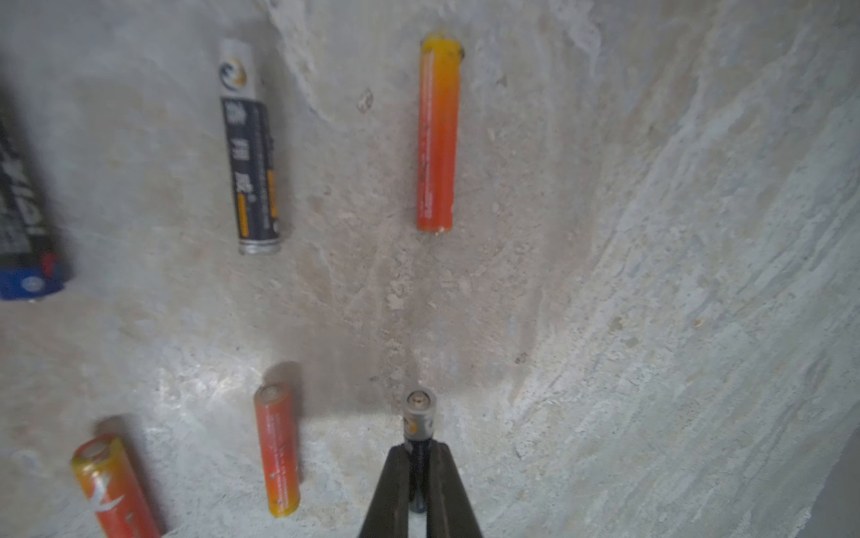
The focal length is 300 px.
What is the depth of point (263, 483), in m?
0.108
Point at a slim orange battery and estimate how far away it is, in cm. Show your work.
Pixel: (273, 398)
Edges: (270, 384), (288, 514)
Size in pixels = √((288 − 270)² + (514 − 384)²) = 131 px
Actual size ≈ 4.3 cm
Distance = focal length × actual size ÷ size in pixels = 300 × 4.3 ÷ 131 = 9.8 cm
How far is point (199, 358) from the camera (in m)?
0.090
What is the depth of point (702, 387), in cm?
14.9
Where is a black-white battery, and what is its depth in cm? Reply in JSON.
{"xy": [246, 114], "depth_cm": 6.8}
